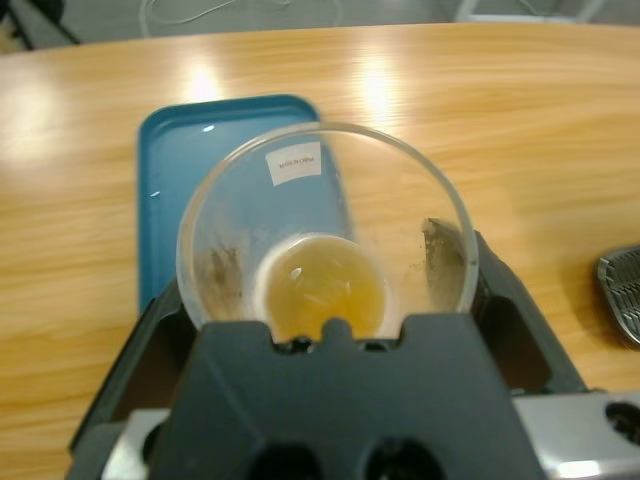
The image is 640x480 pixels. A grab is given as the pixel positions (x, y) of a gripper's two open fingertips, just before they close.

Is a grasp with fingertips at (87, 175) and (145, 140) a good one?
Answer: No

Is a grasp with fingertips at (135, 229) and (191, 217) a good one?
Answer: No

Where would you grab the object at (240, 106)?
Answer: [[133, 113], [177, 140]]

